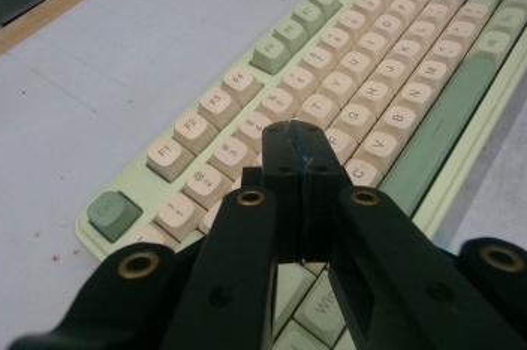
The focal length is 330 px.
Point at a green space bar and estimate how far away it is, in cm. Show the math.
Location: (412, 174)
Edge pixels: (423, 121), (454, 139)
Span in pixels = √((454 − 423)² + (139 − 121)²) = 36 px
Actual span ≈ 1.6 cm
Depth = focal length × actual span ÷ span in pixels = 330 × 1.6 ÷ 36 = 14.7 cm
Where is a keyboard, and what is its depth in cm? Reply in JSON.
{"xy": [393, 66], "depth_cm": 17.7}
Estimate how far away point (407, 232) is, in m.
0.067
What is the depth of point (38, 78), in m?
0.278
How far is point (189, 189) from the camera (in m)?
0.150
